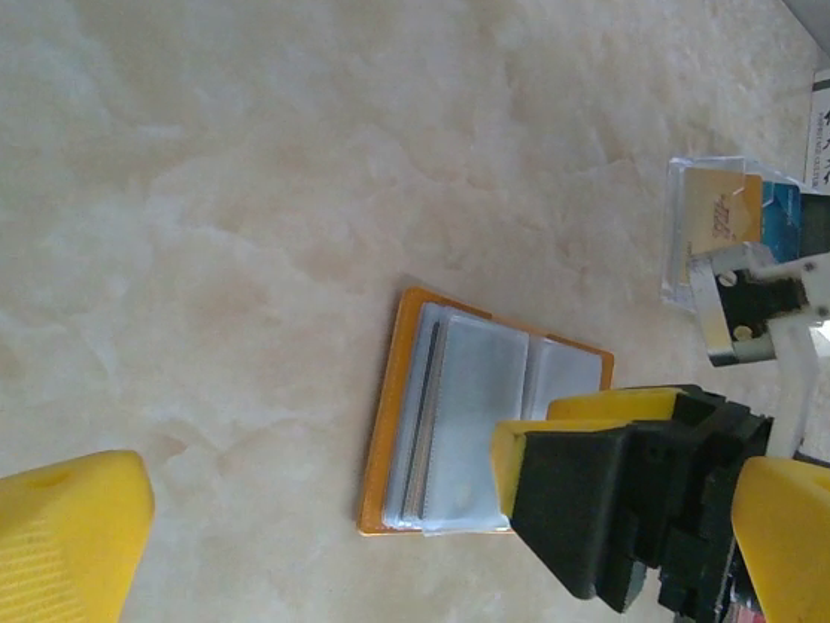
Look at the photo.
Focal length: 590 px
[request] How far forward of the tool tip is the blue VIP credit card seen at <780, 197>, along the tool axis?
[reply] About 0.335 metres along the axis.
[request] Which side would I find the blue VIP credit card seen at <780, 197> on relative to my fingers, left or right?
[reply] Easy: right.
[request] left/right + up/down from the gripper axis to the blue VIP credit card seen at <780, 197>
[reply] You'd move 0.245 metres to the right and 0.066 metres down.
